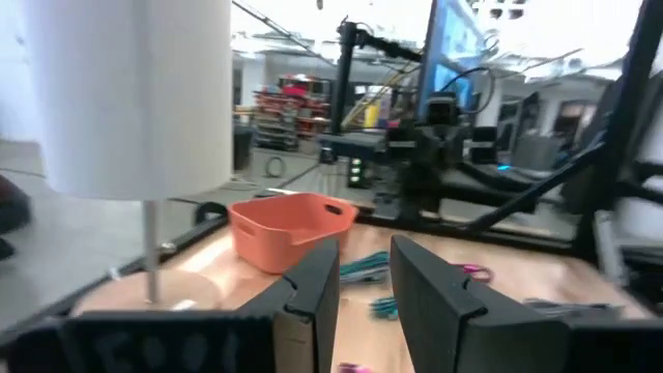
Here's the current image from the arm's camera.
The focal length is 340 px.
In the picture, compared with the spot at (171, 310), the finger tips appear higher.
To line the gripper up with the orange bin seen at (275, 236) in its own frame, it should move 3.2 in to the left and 5.2 in down.
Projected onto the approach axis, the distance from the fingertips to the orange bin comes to 10.1 in.
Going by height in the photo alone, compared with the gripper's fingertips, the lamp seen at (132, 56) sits higher.
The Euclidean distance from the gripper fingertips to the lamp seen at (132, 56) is 8.6 in.
